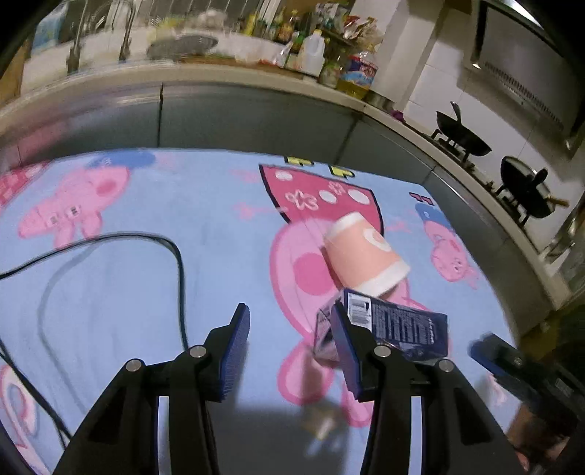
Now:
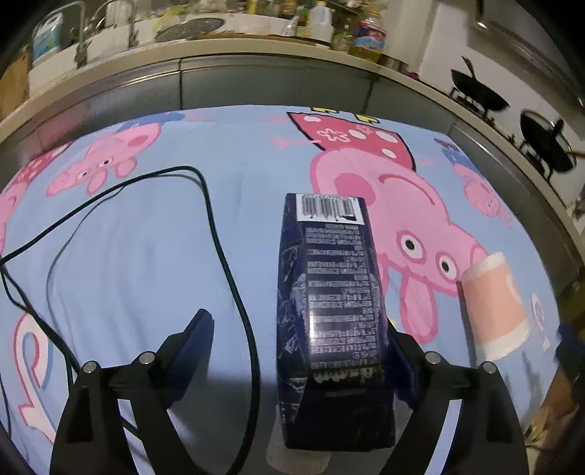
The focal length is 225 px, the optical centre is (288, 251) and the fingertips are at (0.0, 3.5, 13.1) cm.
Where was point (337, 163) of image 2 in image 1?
[300, 241]
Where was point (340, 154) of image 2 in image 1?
[305, 227]
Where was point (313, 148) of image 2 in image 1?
[278, 219]
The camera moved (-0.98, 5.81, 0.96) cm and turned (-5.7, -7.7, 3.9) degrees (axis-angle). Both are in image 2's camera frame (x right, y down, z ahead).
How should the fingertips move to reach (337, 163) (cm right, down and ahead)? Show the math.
Same point in image 1: (300, 241)
Lens distortion: too large to triangulate
Estimated depth ≈ 23.1 cm
Right of the camera ≈ 5.4 cm
Down from the camera ≈ -9.7 cm
Offset = (right, down, depth) - fingertips = (5.4, -9.7, 23.1) - (0.0, 3.5, 13.1) = (5.4, -13.2, 10.0) cm
If I closed now, would that point be between the fingertips? no
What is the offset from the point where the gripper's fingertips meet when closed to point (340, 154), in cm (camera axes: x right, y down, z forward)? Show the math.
Same point in image 1: (305, 227)
Lens distortion: too large to triangulate
Estimated depth ≈ 24.6 cm
Right of the camera ≈ 6.2 cm
Down from the camera ≈ -11.7 cm
Offset = (right, down, depth) - fingertips = (6.2, -11.7, 24.6) - (0.0, 3.5, 13.1) = (6.2, -15.2, 11.5) cm
If I closed now, would that point be between the fingertips? no
